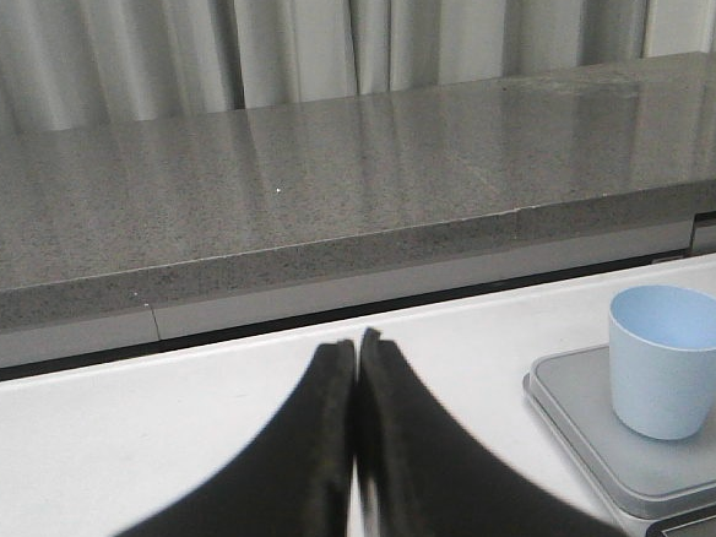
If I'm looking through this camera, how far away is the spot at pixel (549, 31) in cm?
around 120.2 centimeters
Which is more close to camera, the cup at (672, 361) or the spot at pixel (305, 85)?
the cup at (672, 361)
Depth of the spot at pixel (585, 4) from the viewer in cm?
around 116.9 centimeters
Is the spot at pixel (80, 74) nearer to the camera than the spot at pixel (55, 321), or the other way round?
the spot at pixel (55, 321)
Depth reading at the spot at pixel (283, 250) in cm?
around 58.2 centimeters
